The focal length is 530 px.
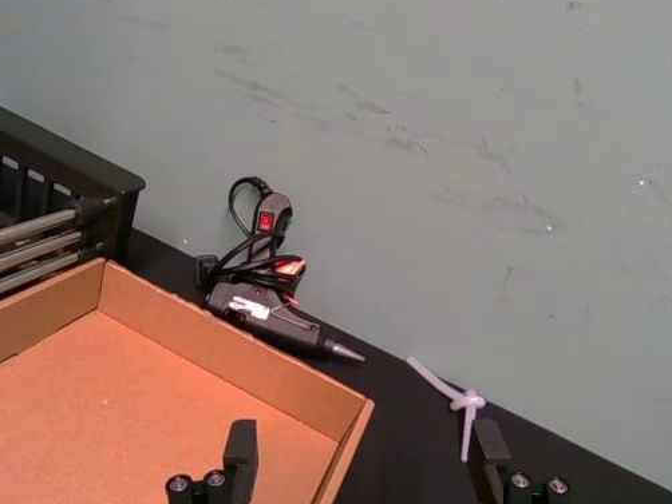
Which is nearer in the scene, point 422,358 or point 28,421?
point 28,421

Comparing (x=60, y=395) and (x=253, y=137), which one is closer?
(x=60, y=395)

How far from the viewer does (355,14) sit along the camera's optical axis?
1.178ft

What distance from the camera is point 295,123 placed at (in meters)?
0.397

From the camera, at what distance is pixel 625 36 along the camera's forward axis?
0.311 meters

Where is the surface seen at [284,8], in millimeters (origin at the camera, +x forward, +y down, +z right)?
(374, -169, -36)

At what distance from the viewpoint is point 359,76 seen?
371 mm

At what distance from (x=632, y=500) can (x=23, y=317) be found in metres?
0.424

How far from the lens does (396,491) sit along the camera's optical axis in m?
0.307

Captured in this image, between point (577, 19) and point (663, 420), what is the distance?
0.944 feet

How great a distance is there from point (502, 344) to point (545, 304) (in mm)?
46

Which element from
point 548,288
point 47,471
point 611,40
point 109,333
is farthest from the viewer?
point 548,288

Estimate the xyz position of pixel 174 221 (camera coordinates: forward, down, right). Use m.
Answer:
(0.463, -0.026, -0.140)

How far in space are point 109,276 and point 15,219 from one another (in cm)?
9.2

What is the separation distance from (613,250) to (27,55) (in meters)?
0.494

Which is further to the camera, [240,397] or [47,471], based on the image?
[240,397]

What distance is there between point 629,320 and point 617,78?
0.535 feet

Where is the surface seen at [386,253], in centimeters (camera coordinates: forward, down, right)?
(40.5, 0.1, 3.9)

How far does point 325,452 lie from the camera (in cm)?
31.5

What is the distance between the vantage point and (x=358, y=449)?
0.327 m

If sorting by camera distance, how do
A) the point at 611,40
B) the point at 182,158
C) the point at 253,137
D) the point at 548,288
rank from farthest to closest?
1. the point at 182,158
2. the point at 253,137
3. the point at 548,288
4. the point at 611,40

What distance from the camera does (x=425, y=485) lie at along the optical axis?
31.7 cm

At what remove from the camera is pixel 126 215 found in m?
0.346
